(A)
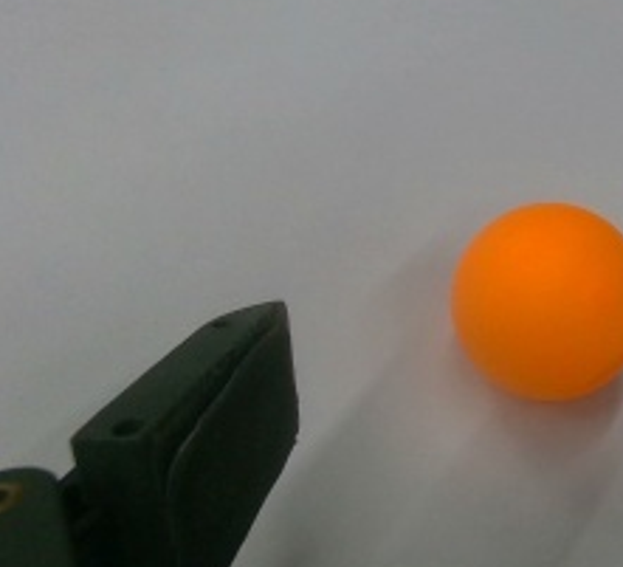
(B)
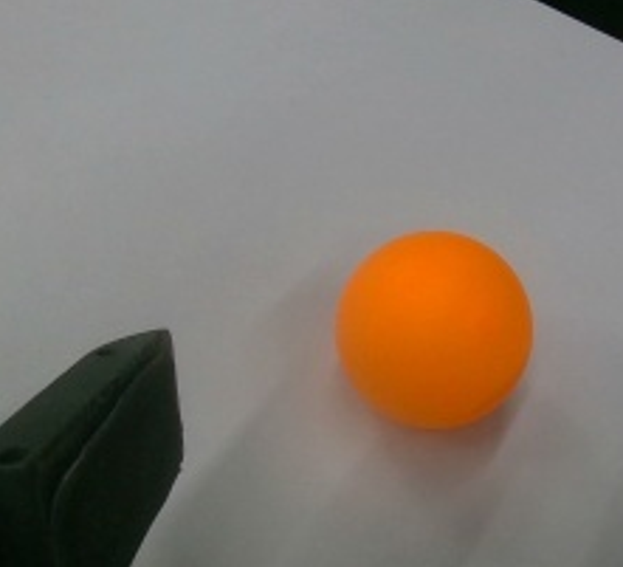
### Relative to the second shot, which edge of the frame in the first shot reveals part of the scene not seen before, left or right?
left

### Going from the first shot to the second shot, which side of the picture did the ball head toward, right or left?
left

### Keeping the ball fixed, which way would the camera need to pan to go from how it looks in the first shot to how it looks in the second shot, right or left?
right

